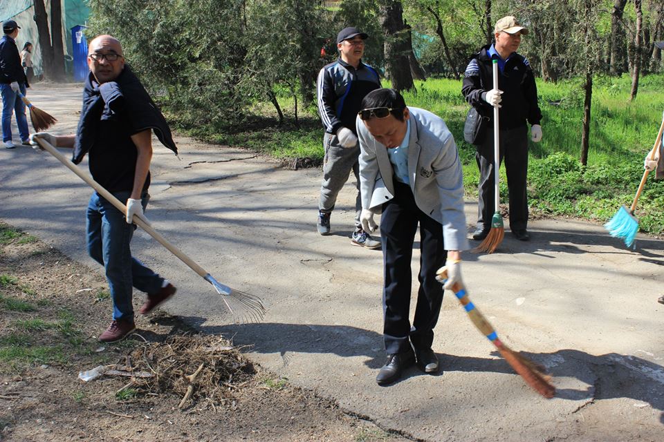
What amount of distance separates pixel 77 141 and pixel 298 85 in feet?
23.9

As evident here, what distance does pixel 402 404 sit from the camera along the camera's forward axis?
135 inches

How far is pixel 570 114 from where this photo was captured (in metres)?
10.1

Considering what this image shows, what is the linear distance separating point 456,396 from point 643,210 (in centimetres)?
429

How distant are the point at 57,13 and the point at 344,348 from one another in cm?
2645

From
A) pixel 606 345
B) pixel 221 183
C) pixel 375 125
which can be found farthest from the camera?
pixel 221 183

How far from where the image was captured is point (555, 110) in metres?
10.6

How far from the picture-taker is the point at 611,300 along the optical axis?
466 centimetres

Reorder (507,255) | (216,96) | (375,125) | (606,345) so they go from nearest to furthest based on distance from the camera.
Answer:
1. (375,125)
2. (606,345)
3. (507,255)
4. (216,96)

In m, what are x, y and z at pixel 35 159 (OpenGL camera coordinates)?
(-4.68, 0.98, -9.62)

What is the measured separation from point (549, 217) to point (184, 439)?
4954 millimetres

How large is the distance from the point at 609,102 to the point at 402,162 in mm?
9654

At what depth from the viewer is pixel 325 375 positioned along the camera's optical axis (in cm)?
376

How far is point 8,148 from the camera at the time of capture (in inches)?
403

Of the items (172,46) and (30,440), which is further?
(172,46)

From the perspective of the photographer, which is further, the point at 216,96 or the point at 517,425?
the point at 216,96

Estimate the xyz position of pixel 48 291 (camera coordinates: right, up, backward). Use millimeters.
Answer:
(-2347, -582, -5055)

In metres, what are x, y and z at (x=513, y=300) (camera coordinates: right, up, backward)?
(1.40, -0.61, -4.69)

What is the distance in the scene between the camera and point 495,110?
5.61 metres

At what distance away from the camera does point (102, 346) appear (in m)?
4.15

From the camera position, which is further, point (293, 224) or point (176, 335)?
point (293, 224)

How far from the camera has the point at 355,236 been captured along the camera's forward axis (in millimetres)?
6074

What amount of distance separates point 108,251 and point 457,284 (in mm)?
2286
